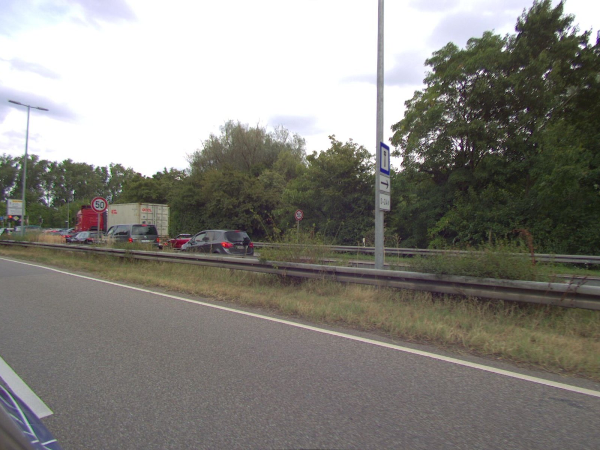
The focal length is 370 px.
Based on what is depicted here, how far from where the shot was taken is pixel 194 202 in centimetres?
4217

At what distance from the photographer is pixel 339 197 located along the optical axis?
27.9 metres

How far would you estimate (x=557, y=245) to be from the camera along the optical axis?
737 inches

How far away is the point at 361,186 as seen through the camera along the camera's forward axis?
29.4m

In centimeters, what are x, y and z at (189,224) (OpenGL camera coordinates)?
(-1249, 2, -4312)

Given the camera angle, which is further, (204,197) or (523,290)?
(204,197)

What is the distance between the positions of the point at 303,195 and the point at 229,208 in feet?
30.5

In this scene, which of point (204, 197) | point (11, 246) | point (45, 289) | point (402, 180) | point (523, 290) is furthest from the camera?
point (204, 197)

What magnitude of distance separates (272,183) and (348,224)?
21543 millimetres

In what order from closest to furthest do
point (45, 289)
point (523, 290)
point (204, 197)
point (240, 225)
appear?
point (523, 290)
point (45, 289)
point (240, 225)
point (204, 197)

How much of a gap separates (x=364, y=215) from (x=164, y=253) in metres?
17.4

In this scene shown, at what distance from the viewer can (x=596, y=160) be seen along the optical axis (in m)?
18.9

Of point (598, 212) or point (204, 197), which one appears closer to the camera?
point (598, 212)

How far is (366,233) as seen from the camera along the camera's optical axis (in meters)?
27.8

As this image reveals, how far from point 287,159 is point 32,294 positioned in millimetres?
45627

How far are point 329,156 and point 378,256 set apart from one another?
91.1ft

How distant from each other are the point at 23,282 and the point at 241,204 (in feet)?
90.7

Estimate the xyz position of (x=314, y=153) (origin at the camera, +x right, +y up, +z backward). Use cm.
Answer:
(122, 585, -3166)

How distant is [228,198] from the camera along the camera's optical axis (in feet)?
129

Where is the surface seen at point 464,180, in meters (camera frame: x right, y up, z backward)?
(10.26, 2.68, -22.92)

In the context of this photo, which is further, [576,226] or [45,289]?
[576,226]

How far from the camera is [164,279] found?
10783mm

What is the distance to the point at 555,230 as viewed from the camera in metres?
19.0
